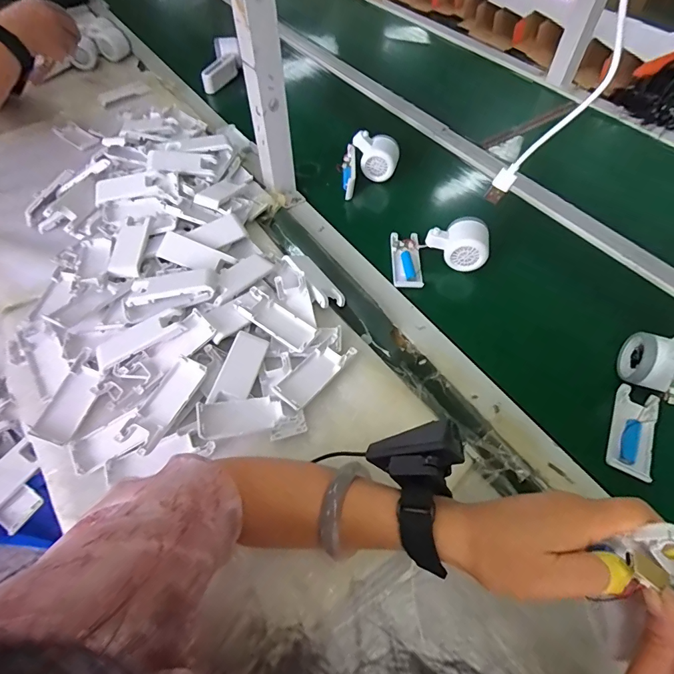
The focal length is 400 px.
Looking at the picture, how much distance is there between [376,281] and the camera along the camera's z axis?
554 millimetres

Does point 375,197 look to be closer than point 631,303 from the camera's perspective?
No

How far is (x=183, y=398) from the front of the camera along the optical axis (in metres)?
0.428

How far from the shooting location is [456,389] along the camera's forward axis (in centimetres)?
46.5

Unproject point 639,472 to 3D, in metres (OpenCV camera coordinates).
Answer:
(0.301, 0.135, 0.403)

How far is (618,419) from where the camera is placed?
44.3 cm

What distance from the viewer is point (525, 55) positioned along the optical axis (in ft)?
3.137

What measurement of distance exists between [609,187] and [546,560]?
74.5 centimetres

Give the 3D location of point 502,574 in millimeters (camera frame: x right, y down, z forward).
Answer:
(100, 143, 244)

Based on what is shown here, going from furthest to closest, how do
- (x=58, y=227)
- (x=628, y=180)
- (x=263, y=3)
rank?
(x=628, y=180), (x=58, y=227), (x=263, y=3)

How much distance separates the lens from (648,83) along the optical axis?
0.835m

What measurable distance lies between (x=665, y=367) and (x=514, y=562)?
1.030ft

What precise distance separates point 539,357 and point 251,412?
0.405 m

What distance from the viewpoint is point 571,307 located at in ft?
1.821

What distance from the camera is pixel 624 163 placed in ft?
2.389

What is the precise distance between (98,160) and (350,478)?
618 millimetres

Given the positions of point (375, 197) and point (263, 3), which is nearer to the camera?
point (263, 3)

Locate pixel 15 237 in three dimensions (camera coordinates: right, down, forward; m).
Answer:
(-0.516, -0.160, 0.649)

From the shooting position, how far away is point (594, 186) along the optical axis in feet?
2.450

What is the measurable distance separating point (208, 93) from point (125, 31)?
1.140ft

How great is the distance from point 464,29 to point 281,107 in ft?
2.606

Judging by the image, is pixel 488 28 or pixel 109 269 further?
pixel 488 28

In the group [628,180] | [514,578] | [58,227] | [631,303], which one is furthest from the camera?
[628,180]
